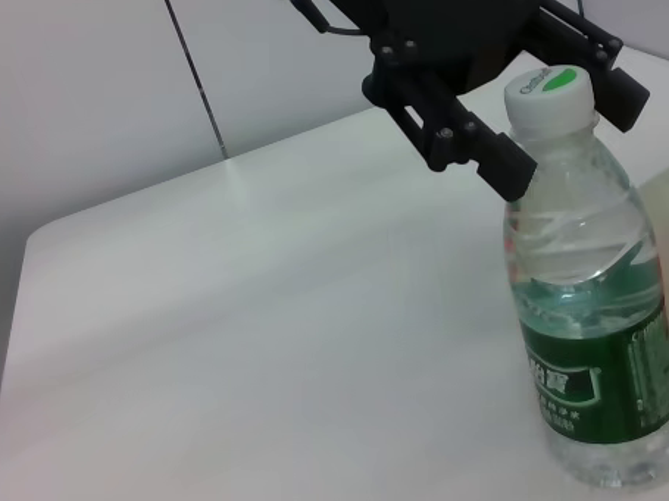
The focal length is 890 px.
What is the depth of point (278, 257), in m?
0.66
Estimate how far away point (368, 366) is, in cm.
50.5
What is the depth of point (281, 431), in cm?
47.4
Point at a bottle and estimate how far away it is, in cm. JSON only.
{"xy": [584, 268], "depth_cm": 33.9}
